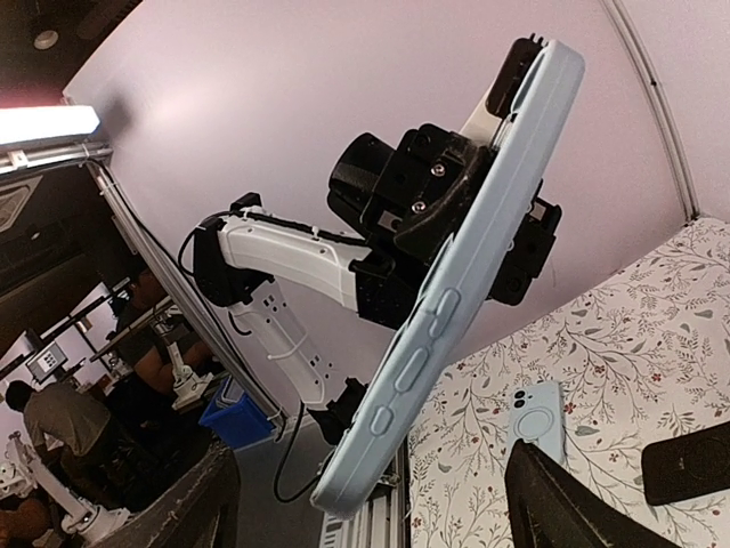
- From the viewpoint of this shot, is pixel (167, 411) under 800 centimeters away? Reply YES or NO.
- YES
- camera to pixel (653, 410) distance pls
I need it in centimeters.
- Its depth is about 36.2 centimeters.
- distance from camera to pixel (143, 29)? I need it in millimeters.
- Close to 572 millimeters.
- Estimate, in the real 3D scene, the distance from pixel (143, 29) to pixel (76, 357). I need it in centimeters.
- It's about 352.9 centimeters.
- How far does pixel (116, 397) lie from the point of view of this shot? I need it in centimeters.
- I'd estimate 308.0 centimeters.
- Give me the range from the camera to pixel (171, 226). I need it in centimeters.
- Close to 71.5 centimeters.
